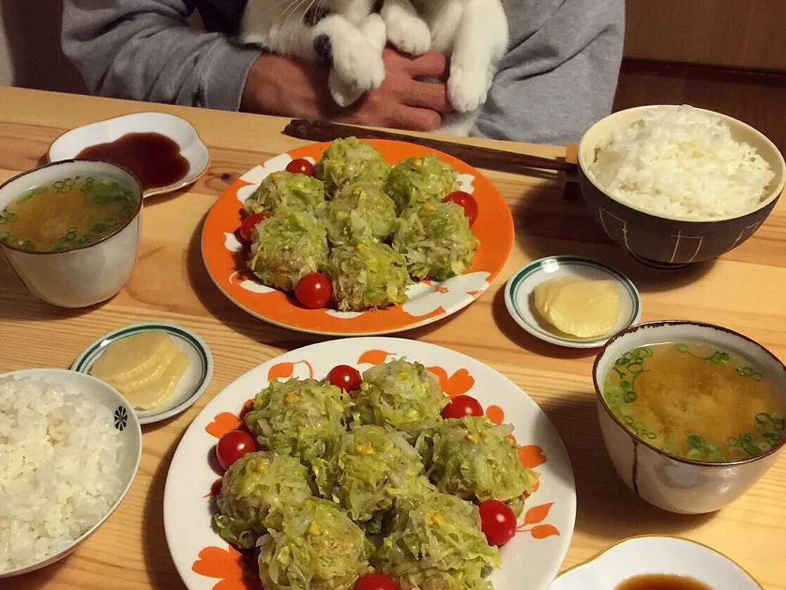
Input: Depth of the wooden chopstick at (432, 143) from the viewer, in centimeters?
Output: 87.8 cm
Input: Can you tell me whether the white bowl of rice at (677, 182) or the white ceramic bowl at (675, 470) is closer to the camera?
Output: the white ceramic bowl
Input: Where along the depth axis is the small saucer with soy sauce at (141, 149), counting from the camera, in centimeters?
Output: 89.6 cm
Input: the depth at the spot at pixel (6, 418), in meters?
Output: 0.639 m
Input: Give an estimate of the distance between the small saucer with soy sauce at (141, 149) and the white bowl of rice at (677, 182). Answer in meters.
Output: 0.401 m
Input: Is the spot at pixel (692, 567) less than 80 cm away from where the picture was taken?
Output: yes
